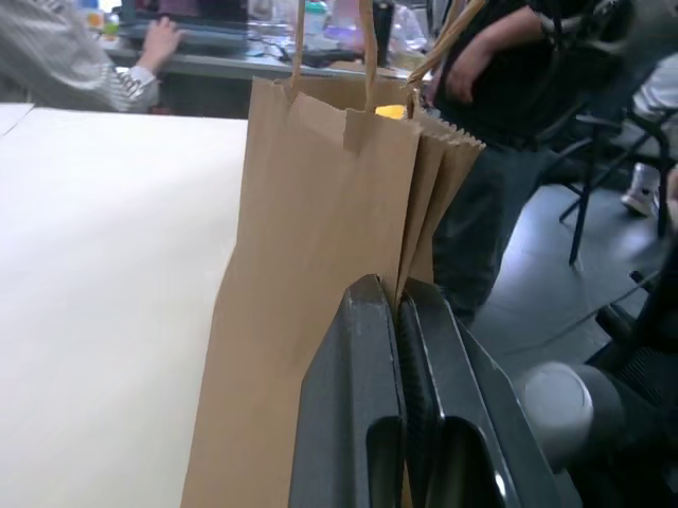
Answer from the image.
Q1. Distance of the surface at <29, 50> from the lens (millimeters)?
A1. 799 millimeters

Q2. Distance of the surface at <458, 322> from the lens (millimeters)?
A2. 72 millimeters

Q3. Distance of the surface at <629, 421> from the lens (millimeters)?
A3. 419 millimeters

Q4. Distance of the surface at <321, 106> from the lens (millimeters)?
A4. 125 millimeters

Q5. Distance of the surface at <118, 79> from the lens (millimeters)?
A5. 881 millimeters

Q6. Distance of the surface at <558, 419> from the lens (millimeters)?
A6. 387 millimeters

